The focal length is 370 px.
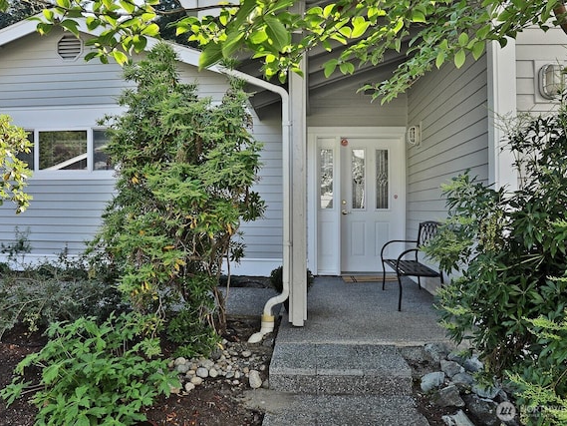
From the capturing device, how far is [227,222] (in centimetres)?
243

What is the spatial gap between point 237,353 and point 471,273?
5.87 feet

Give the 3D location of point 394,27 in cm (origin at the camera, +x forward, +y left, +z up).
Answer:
(190, -56, 94)

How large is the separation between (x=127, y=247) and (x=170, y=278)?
383 millimetres

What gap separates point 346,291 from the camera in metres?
4.19

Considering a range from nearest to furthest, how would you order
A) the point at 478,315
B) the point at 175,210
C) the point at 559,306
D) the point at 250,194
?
1. the point at 559,306
2. the point at 478,315
3. the point at 175,210
4. the point at 250,194

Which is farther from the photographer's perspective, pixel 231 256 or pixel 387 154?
pixel 387 154

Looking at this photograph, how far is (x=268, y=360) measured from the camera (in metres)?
2.60

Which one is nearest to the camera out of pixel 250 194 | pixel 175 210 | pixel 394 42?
pixel 394 42

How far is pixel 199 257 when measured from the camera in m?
2.58

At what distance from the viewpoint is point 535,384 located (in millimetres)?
1252

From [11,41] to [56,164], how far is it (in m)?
1.78

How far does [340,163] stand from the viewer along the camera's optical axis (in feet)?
16.6

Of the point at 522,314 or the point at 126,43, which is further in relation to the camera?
the point at 126,43

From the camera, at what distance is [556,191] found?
4.38 ft

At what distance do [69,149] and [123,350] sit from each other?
3.89 m

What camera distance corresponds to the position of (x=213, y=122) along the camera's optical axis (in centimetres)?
245

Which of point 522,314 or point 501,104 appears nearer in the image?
point 522,314

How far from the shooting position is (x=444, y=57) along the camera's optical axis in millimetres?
1695

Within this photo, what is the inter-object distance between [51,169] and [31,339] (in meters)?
3.42

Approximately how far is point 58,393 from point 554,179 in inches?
92.0

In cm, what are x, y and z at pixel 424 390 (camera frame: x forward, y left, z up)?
(231, -86, -109)

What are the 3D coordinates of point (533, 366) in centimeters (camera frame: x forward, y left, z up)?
(131, -86, -53)
